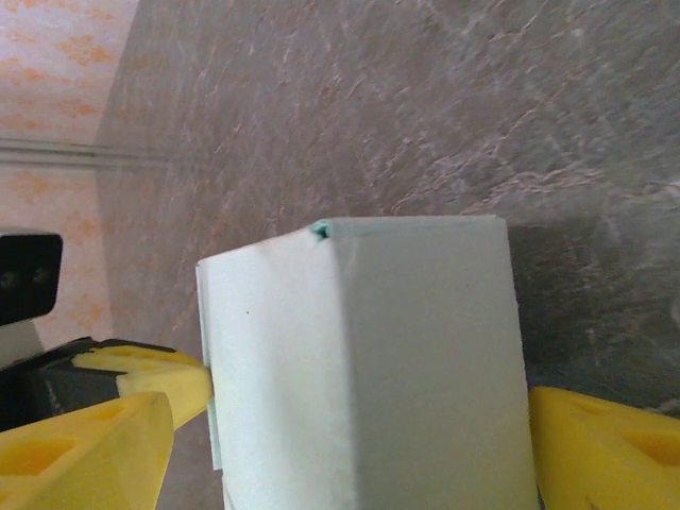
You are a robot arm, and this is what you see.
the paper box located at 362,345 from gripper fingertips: 3.1 cm
